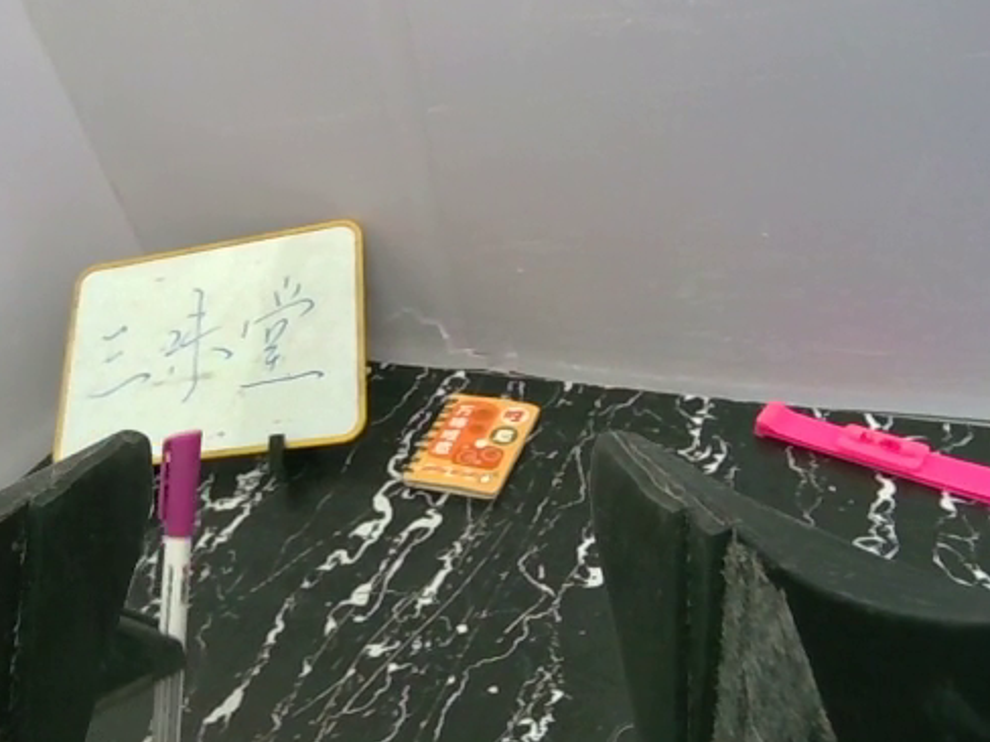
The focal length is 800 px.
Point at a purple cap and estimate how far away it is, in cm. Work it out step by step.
Position in the image: (179, 465)
Edges: (175, 536), (183, 433)
Size in pixels = √((183 - 175)² + (536 - 433)²) = 103 px
True size ≈ 4.0 cm
Depth = focal length × true size / size in pixels = 800 × 4.0 / 103 = 31.1 cm
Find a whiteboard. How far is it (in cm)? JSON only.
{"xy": [234, 339], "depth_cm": 71.9}
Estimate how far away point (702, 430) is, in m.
0.59
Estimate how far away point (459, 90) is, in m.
0.61
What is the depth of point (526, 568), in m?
0.53
